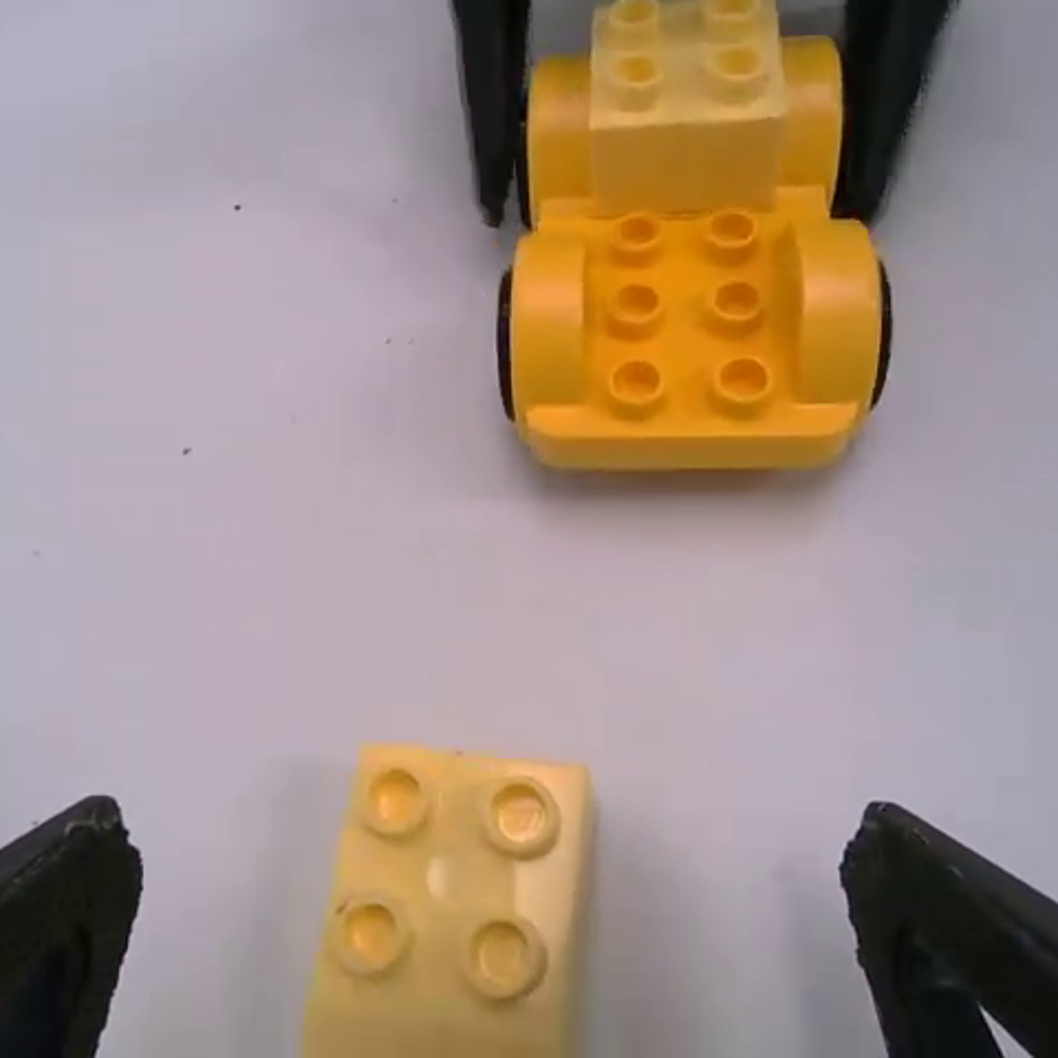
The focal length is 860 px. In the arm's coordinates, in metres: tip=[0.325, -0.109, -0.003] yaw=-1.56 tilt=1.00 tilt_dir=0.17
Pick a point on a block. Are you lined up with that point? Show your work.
Block: at (450, 937)
Spot straight below the gripper: (515, 870)
Offset right in the picture ≈ -0.008 m
Offset up in the picture ≈ -0.007 m
Picture right, in the arm's axes = (cos(yaw), sin(yaw)) = (cos(-1.56), sin(-1.56)) = (0.011, -1.000)
Picture up, in the arm's axes = (-sin(yaw), cos(yaw)) = (1.000, 0.011)
Move = offset right × picture right + offset up × picture up = -0.008 × (0.011, -1.000) + (-0.007) × (1.000, 0.011) = (-0.007, 0.008) m
Goal = tip + move = (0.325, -0.109) + (-0.007, 0.008) = (0.318, -0.101) m
Length of the move = √((-0.007)² + 0.008²) = 0.011 m
Lined up (within 0.02 m)? 0.011 < 0.02, so yes
